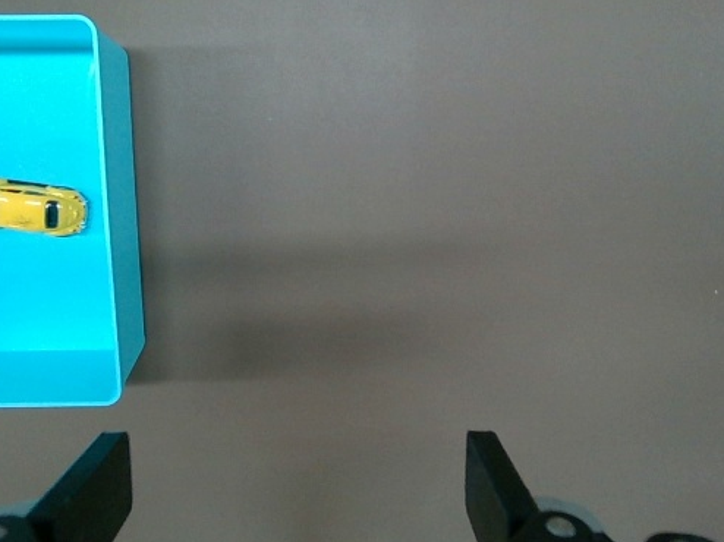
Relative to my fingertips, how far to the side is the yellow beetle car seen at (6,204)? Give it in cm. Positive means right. -28.3
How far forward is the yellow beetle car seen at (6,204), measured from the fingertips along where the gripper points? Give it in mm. 343
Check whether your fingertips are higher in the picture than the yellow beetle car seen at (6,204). no
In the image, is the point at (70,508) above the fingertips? no
